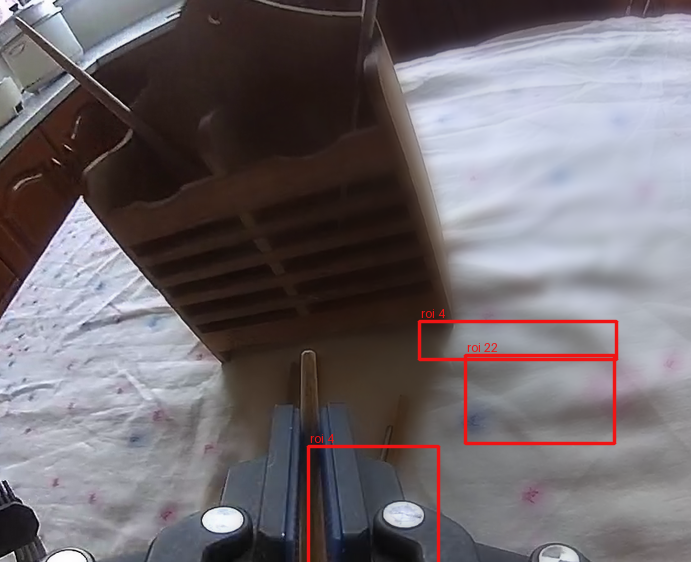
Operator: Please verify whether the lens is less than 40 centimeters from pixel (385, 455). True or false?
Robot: true
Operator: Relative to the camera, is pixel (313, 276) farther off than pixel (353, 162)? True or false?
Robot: true
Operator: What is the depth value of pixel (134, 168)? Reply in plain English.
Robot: The image puts pixel (134, 168) at a depth of 23.0 centimeters.
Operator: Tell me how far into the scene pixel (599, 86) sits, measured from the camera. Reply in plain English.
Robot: The range from the camera to pixel (599, 86) is 35.5 centimeters.
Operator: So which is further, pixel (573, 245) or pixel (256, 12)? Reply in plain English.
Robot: Of pixel (573, 245) and pixel (256, 12), the more distant from the viewpoint is pixel (573, 245).
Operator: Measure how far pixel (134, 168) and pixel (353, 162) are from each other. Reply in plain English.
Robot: Going straight from pixel (134, 168) to pixel (353, 162) covers 11.3 centimeters.
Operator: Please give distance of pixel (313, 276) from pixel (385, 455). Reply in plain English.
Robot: In the real scene, pixel (313, 276) and pixel (385, 455) are separated by 8.7 centimeters, point to point.
